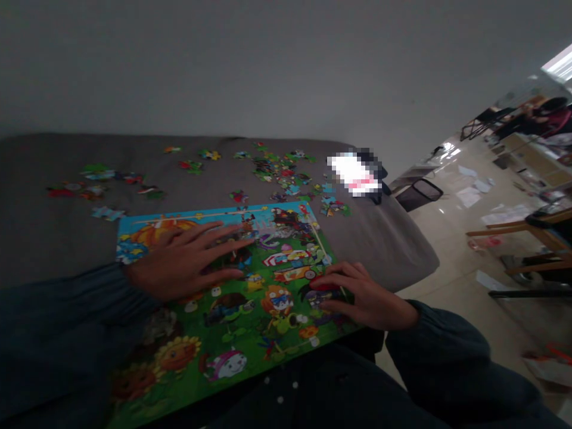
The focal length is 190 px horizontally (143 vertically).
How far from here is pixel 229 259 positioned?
0.30 metres

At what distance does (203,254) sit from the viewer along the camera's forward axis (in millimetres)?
252

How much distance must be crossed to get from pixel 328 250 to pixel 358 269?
69mm

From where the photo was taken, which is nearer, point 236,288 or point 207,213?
point 236,288

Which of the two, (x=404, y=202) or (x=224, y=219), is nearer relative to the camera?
(x=224, y=219)

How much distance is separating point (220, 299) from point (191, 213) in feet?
0.60

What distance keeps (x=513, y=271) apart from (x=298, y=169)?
204.0cm

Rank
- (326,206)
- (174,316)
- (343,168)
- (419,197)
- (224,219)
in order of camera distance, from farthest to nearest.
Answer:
(419,197) → (343,168) → (326,206) → (224,219) → (174,316)

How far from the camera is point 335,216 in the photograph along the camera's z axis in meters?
0.39

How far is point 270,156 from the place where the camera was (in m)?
0.46

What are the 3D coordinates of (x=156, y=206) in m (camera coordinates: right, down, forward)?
(-0.202, -0.018, 0.337)

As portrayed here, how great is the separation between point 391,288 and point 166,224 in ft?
1.30

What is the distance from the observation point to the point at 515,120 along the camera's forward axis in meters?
3.08

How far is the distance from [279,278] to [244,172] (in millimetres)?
282

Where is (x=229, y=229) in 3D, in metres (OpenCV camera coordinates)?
(-0.082, 0.029, 0.298)

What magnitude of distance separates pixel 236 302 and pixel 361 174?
1.496ft

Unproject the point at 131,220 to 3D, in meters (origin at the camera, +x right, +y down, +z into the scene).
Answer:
(-0.227, 0.011, 0.321)

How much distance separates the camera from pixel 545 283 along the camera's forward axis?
4.207ft

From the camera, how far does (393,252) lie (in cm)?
35.8

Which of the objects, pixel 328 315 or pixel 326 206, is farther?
pixel 326 206

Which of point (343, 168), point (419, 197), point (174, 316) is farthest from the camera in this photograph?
point (419, 197)

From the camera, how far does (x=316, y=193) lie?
418 mm

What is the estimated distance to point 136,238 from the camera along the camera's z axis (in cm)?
30.4
